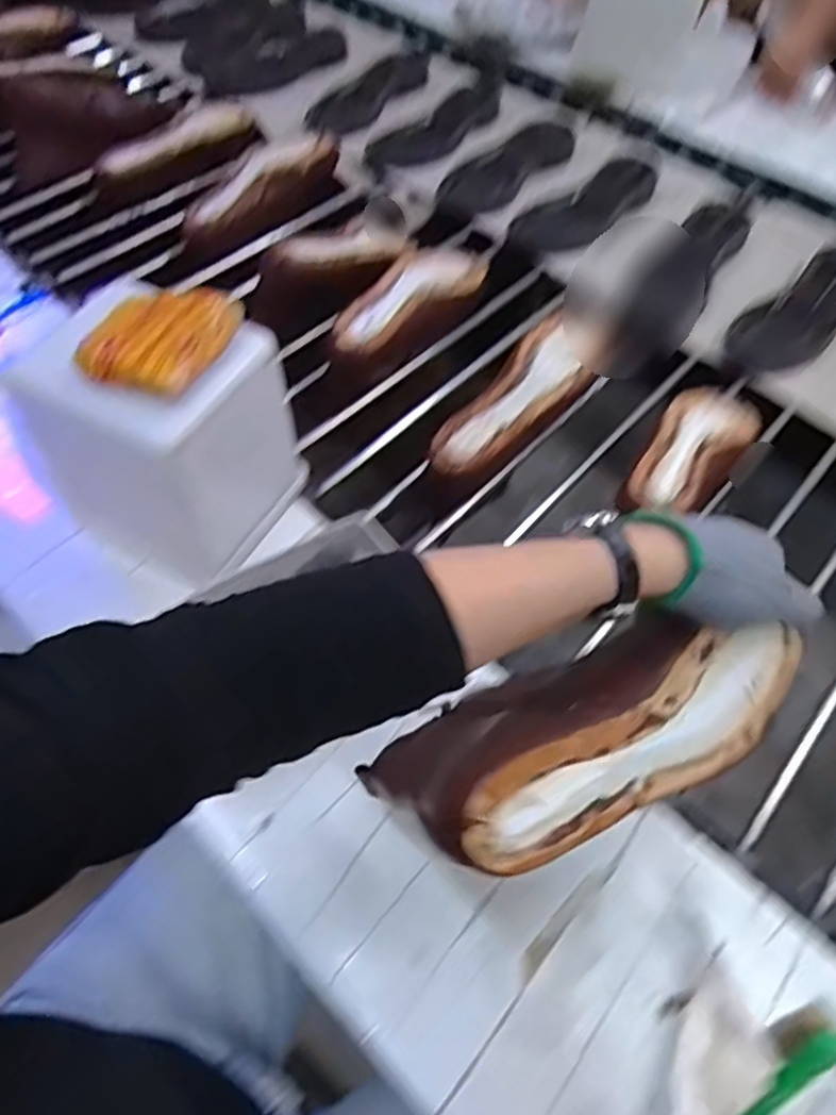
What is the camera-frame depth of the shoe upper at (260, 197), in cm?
96.2
